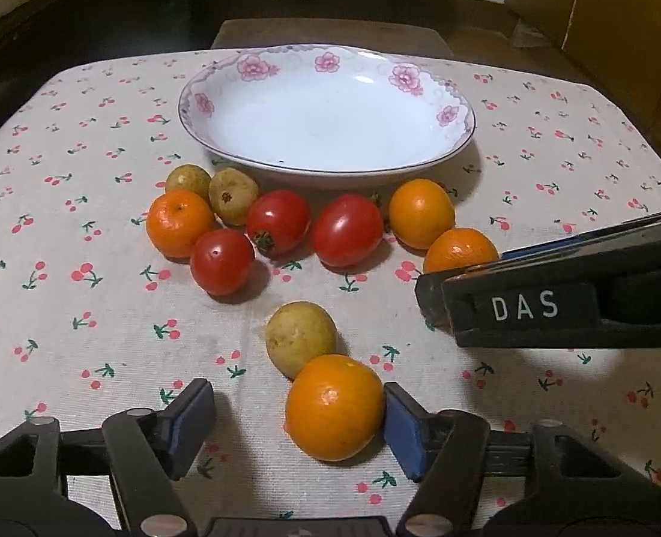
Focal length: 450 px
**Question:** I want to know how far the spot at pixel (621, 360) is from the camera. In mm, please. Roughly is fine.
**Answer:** Approximately 187 mm.

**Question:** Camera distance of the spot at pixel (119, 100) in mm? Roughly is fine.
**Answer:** Approximately 320 mm.

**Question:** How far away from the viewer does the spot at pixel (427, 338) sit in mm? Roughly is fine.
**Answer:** Approximately 189 mm.

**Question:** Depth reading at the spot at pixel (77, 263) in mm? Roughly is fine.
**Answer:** Approximately 200 mm.

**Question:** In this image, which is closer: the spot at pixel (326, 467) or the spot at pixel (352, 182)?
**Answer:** The spot at pixel (326, 467).

